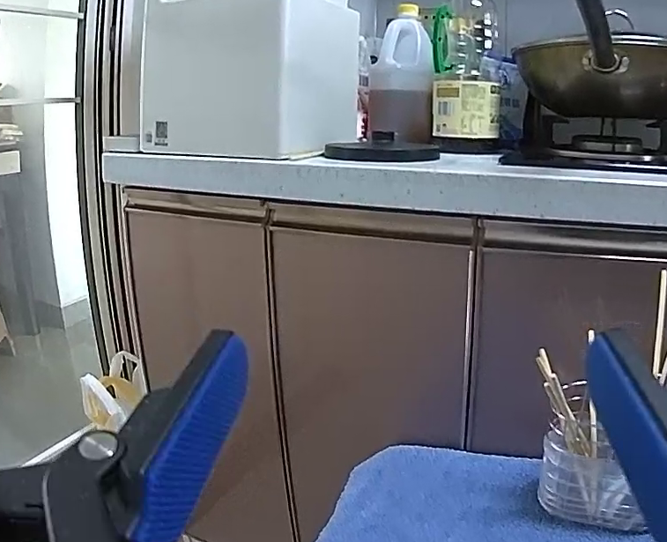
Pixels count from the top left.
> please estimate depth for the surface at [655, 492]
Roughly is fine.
It's roughly 0.07 metres from the lens.
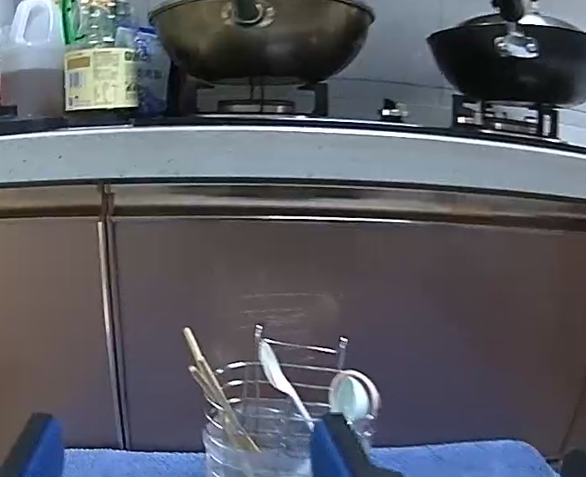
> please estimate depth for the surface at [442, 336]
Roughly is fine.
It's roughly 0.51 metres from the lens.
